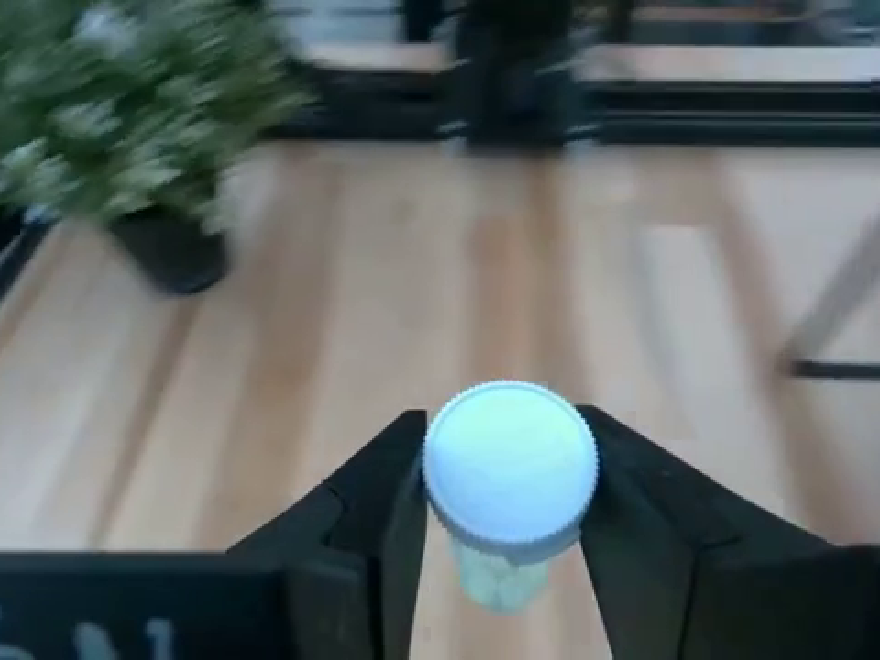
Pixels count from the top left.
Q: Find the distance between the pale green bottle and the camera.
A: 9 cm
